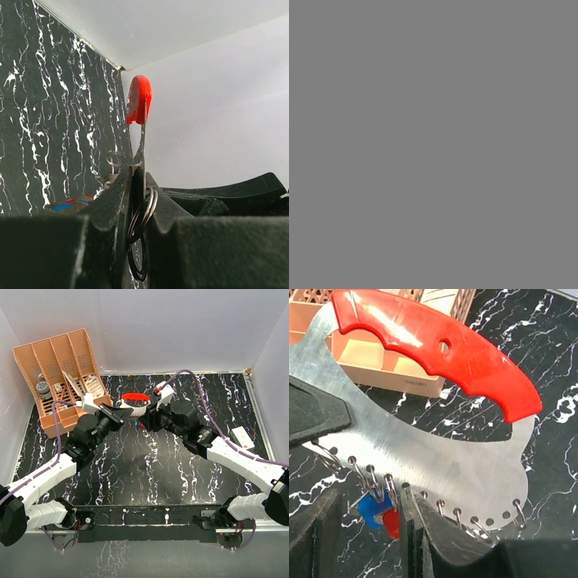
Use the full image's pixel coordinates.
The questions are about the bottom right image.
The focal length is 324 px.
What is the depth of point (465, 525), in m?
0.164
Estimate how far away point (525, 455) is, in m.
0.403
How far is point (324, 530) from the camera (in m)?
0.105
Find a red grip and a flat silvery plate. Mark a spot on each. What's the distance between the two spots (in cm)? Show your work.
Red grip: at (435, 344), depth ≈ 15.3 cm
Flat silvery plate: at (453, 455), depth ≈ 15.9 cm
Difference in the image plane ≈ 5.3 cm
Depth difference = 15.9 - 15.3 = 0.6 cm
Distance = √(difference in the image plane² + depth difference²) = √(5.3² + 0.6²) = 5.3 cm
